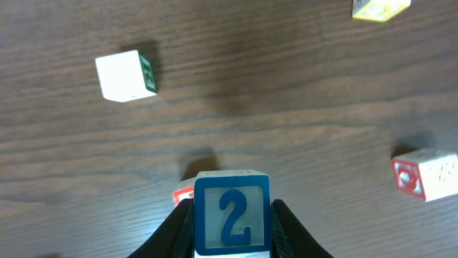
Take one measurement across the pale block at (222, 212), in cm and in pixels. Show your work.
Real span ≈ 2.8 cm
Opposite edges: (195, 213), (270, 211)
Apparent span = √((270 − 195)² + (213 − 211)²) = 75 px
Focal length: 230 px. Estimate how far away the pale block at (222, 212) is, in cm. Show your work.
Distance = focal length × real span ÷ apparent span = 230 × 2.8 ÷ 75 = 8.6 cm
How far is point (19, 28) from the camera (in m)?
0.19
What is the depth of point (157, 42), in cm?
19.3
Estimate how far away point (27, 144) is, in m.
0.19
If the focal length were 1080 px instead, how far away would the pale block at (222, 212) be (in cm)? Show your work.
Distance = focal length × real span ÷ apparent span = 1080 × 2.8 ÷ 75 = 40.3 cm
